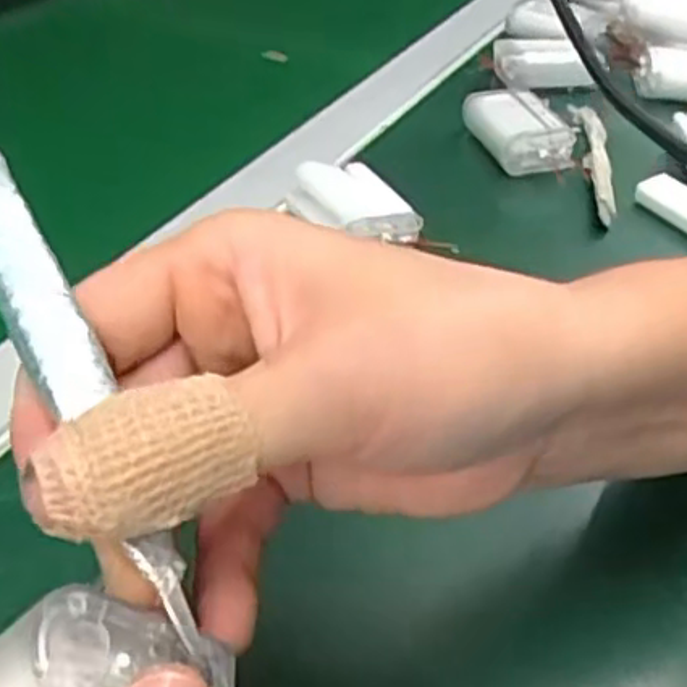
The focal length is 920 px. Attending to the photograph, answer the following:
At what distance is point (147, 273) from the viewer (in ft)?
0.599

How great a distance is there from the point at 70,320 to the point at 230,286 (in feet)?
0.103

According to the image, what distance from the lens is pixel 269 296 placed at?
0.182 meters

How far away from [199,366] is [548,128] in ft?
1.044

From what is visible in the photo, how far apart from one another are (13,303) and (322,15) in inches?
33.32

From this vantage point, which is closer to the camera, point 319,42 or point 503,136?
point 503,136

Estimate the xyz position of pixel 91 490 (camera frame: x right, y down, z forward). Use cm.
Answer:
(-4.0, 2.4, 15.0)

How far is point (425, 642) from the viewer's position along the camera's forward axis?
0.298m

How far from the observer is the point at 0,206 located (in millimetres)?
185

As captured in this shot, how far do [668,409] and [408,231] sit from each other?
0.187 metres

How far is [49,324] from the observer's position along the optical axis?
174 mm

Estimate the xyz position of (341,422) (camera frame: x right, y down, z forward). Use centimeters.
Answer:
(0.0, 1.4, 16.3)

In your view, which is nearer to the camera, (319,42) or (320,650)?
(320,650)

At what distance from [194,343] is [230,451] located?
1.64 inches

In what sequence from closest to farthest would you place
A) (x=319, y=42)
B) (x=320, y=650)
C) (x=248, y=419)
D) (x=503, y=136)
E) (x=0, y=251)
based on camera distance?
(x=248, y=419) → (x=0, y=251) → (x=320, y=650) → (x=503, y=136) → (x=319, y=42)

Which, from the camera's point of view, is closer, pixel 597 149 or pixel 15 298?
pixel 15 298

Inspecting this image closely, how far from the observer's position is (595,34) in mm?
596

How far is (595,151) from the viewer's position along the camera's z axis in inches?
18.67

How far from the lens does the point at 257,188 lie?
427 mm

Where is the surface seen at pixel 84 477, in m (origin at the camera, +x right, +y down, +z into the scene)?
(-0.042, 0.021, 0.150)

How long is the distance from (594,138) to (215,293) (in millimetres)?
361

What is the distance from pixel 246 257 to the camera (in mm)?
185

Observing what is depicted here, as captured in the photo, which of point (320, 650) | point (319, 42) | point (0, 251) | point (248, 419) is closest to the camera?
point (248, 419)
